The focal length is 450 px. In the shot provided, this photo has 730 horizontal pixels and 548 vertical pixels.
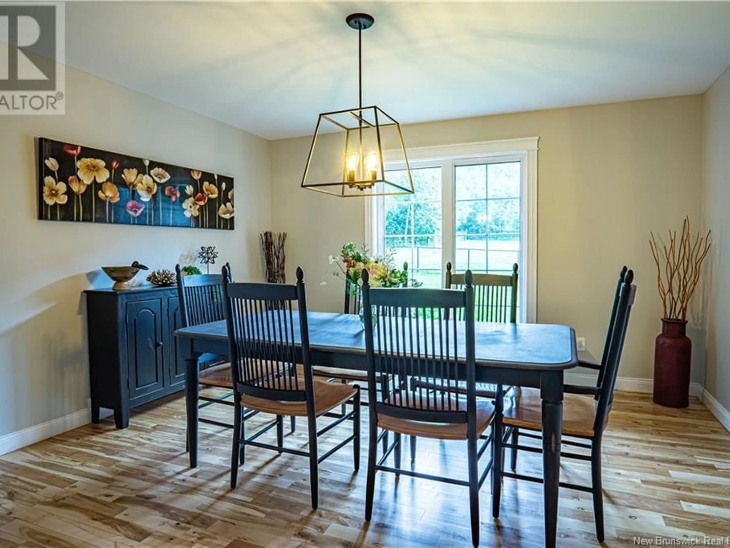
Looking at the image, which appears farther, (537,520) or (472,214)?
(472,214)

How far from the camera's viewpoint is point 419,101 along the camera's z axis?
12.7ft

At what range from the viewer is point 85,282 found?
3.36 meters

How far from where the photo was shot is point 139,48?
2902mm

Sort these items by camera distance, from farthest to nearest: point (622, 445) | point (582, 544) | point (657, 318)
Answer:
point (657, 318) → point (622, 445) → point (582, 544)

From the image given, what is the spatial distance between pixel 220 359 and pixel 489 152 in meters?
3.08

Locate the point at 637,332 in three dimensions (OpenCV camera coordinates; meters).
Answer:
(2.37, 0.51, 3.86)

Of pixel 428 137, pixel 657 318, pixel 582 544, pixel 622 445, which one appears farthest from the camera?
pixel 428 137

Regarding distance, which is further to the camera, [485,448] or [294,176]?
[294,176]

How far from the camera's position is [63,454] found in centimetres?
287

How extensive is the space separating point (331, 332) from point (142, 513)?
1.26 meters

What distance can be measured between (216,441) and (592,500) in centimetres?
227

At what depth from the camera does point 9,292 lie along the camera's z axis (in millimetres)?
2911

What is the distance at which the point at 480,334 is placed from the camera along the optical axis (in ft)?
8.18

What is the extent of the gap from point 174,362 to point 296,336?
5.87 ft

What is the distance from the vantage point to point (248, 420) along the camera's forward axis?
3467 mm

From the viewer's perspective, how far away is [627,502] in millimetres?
2204

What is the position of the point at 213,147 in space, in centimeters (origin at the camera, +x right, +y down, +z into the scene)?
(-148, -124, 449)

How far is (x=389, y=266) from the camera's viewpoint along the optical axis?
8.42ft

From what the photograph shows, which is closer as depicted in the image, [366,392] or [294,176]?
[366,392]

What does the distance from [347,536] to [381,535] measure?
151 mm

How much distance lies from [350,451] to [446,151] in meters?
2.92

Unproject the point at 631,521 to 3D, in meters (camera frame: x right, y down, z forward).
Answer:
(1.23, 1.14, 2.05)
